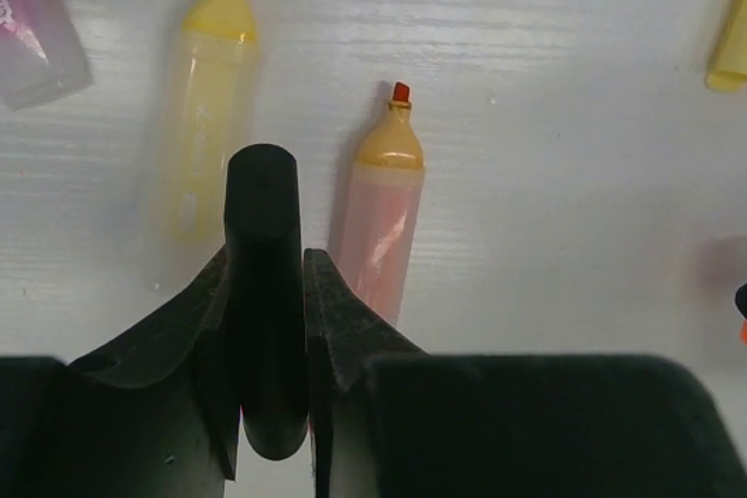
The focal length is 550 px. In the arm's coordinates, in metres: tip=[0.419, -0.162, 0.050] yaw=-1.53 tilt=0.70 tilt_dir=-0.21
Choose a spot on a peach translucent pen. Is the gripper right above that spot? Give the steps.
Peach translucent pen: at (387, 172)
Going straight down, the gripper lands at: (277, 255)
Error right in the image ~ 0.038 m
Error up in the image ~ 0.017 m
Image right, in the arm's axes = (cos(yaw), sin(yaw)) = (cos(-1.53), sin(-1.53)) = (0.041, -0.999)
Image up, in the arm's axes = (-sin(yaw), cos(yaw)) = (0.999, 0.041)
Move = error right * image right + error up * image up = 0.038 * (0.041, -0.999) + 0.017 * (0.999, 0.041) = (0.019, -0.037) m
New position = tip + move = (0.419, -0.162) + (0.019, -0.037) = (0.438, -0.199) m
Length of the move = sqrt(0.019**2 + (-0.037)**2) = 0.042 m
Lined up (within 0.02 m)? 0.042 >= 0.02, so no
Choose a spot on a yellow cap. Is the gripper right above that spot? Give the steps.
Yellow cap: at (726, 75)
Going straight down, the gripper lands at: (277, 255)
Error right in the image ~ 0.167 m
Error up in the image ~ 0.046 m
Image right, in the arm's axes = (cos(yaw), sin(yaw)) = (cos(-1.53), sin(-1.53)) = (0.041, -0.999)
Image up, in the arm's axes = (-sin(yaw), cos(yaw)) = (0.999, 0.041)
Move = error right * image right + error up * image up = 0.167 * (0.041, -0.999) + 0.046 * (0.999, 0.041) = (0.053, -0.165) m
New position = tip + move = (0.419, -0.162) + (0.053, -0.165) = (0.472, -0.327) m
Length of the move = sqrt(0.053**2 + (-0.165)**2) = 0.173 m
Lined up (within 0.02 m)? 0.173 >= 0.02, so no
